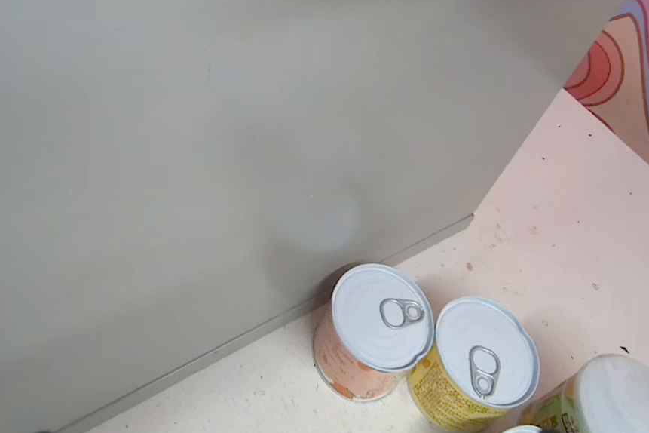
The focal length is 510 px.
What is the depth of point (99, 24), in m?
0.139
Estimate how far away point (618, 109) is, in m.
0.691
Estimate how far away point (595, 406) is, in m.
0.318
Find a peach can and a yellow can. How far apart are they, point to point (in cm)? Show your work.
Peach can: pixel (376, 323), depth ≈ 35.3 cm
Yellow can: pixel (477, 376), depth ≈ 34.2 cm
Gap across the image ≈ 7.3 cm
Depth gap = 35.3 − 34.2 = 1.1 cm
Total distance = √(gap across the image² + depth gap²) = √(7.3² + 1.1²) = 7.4 cm
